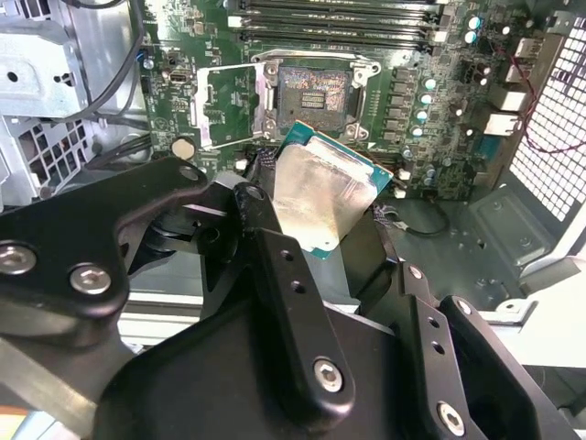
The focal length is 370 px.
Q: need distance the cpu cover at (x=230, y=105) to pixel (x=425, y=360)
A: That's roughly 0.276 meters.
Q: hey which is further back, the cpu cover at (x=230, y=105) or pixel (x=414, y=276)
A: The cpu cover at (x=230, y=105).
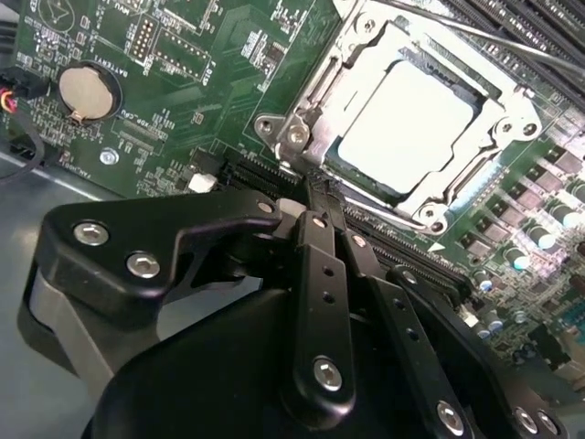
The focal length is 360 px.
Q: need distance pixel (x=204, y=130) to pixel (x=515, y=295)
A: That's roughly 0.183 meters.
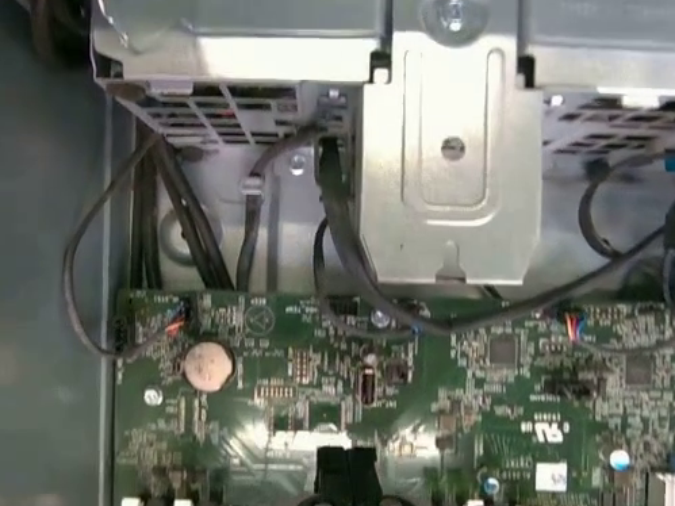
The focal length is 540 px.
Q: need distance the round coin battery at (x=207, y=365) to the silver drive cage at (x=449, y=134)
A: That's roughly 0.133 meters.
